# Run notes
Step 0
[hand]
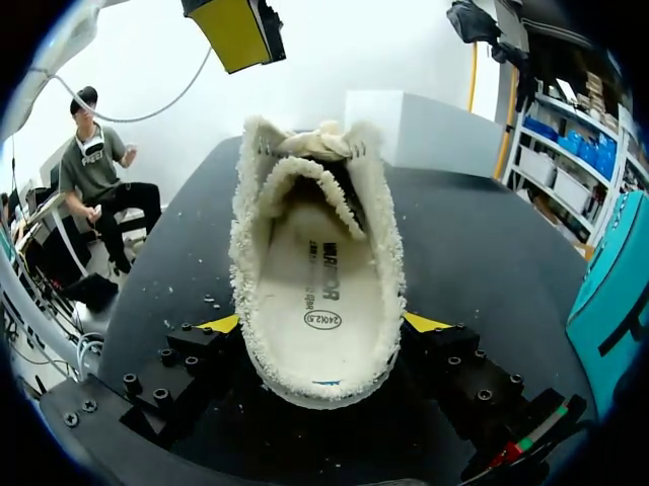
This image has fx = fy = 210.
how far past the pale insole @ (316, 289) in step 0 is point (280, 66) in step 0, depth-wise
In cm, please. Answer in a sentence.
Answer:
Taking the pale insole @ (316, 289) in step 0 as the reference, point (280, 66) in step 0 is farther away by 93.5 cm.
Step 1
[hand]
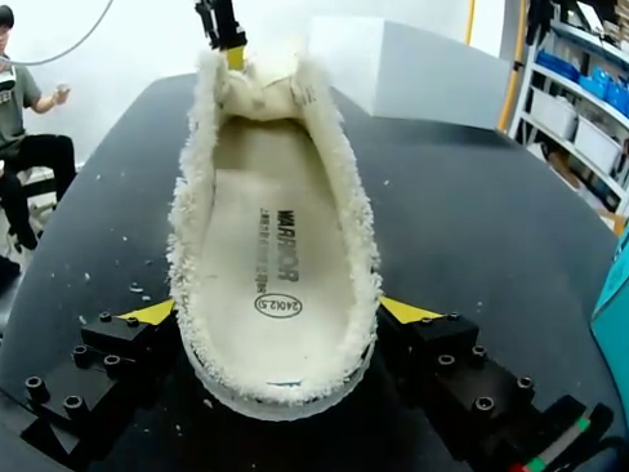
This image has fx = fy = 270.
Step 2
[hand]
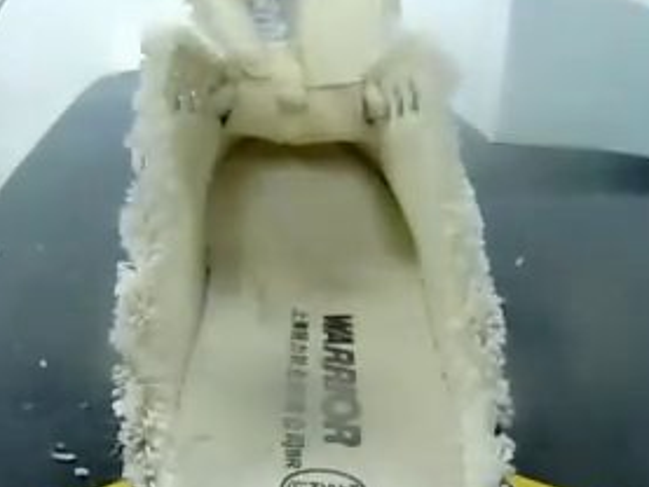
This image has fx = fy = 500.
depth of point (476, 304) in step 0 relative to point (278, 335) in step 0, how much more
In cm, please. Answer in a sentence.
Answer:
The distance from the camera to point (476, 304) in step 0 minus the distance to point (278, 335) in step 0 comes out to 4.7 cm.
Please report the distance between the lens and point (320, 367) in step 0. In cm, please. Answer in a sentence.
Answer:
Seen from the camera, point (320, 367) in step 0 lies at a depth of 7.2 cm.
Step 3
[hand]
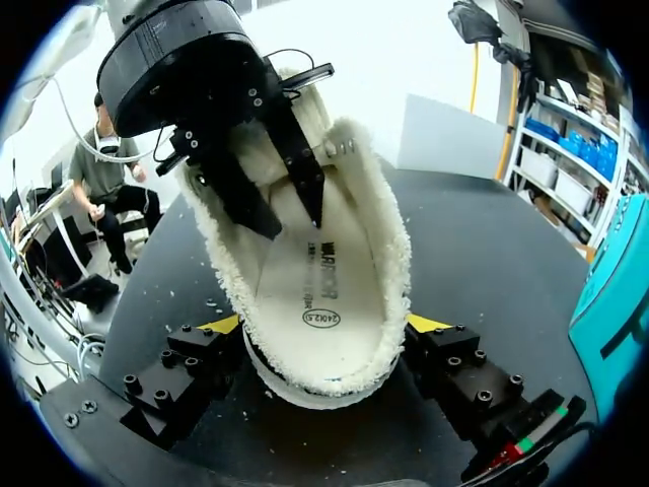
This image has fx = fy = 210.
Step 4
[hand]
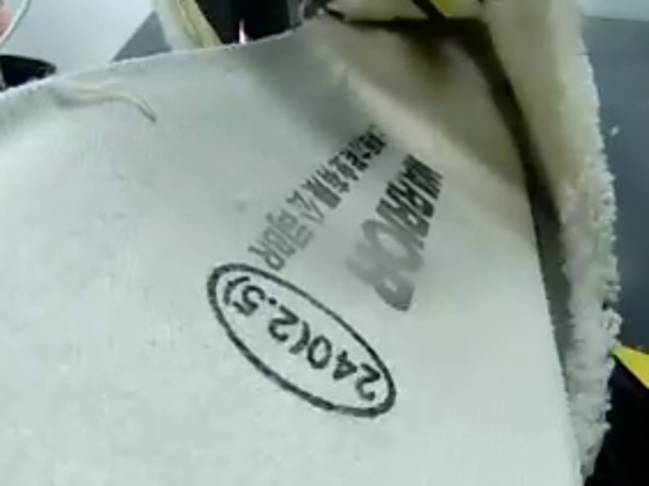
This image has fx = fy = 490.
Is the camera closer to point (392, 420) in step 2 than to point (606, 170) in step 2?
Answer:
Yes
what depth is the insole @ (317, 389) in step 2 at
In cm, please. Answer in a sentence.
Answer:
The insole @ (317, 389) in step 2 lies at roughly 11.8 cm from the camera.
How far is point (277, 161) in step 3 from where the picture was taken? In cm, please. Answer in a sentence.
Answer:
Relative to the camera, point (277, 161) in step 3 sits at a depth of 14.1 cm.
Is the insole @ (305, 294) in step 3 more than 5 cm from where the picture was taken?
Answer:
Yes
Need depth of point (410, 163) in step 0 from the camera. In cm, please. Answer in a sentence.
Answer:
Point (410, 163) in step 0 lies at roughly 35.9 cm from the camera.
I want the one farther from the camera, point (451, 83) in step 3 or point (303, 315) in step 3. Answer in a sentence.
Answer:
Between point (451, 83) in step 3 and point (303, 315) in step 3, the more distant from the lens is point (451, 83) in step 3.
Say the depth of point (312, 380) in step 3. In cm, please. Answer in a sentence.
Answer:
Seen from the camera, point (312, 380) in step 3 lies at a depth of 6.9 cm.
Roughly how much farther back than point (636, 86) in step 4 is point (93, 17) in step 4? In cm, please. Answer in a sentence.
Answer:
Behind point (636, 86) in step 4, at a greater camera distance, sits point (93, 17) in step 4, by 124.1 cm.
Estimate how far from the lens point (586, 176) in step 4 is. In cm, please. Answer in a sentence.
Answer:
Point (586, 176) in step 4 has a depth from the camera of 8.2 cm.
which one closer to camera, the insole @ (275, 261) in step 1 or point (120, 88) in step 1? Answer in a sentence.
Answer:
When the insole @ (275, 261) in step 1 and point (120, 88) in step 1 are compared by distance to the camera, the closer is the insole @ (275, 261) in step 1.
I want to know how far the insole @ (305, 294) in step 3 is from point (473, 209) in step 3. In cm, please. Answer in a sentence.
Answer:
Measured in 3D, the distance from the insole @ (305, 294) in step 3 to point (473, 209) in step 3 is 27.7 cm.
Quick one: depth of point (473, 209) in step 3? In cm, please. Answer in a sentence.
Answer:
The estimated depth of point (473, 209) in step 3 from the camera is 25.4 cm.
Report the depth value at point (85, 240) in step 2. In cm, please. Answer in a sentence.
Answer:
In camera coordinates, point (85, 240) in step 2 has a depth of 22.8 cm.
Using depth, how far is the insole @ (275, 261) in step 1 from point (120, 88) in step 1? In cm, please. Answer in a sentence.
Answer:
Point (120, 88) in step 1 lies at a distance from the insole @ (275, 261) in step 1 of about 163.9 cm.
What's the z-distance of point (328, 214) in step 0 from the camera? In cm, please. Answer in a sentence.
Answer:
From where the picture was taken, point (328, 214) in step 0 is about 15.0 cm away.
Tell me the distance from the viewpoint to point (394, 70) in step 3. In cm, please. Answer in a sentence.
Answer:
Relative to the camera, point (394, 70) in step 3 sits at a depth of 111.9 cm.
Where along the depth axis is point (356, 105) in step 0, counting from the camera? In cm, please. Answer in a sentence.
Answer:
From where the picture was taken, point (356, 105) in step 0 is about 49.7 cm away.
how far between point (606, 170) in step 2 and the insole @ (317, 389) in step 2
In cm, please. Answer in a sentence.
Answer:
A string stretched from point (606, 170) in step 2 to the insole @ (317, 389) in step 2 would measure 33.2 cm.
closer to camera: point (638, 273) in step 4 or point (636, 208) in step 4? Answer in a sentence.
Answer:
When point (638, 273) in step 4 and point (636, 208) in step 4 are compared by distance to the camera, the closer is point (638, 273) in step 4.
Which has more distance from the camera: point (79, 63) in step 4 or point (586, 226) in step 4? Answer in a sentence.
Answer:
Comparing point (79, 63) in step 4 and point (586, 226) in step 4, the more distant object is point (79, 63) in step 4.
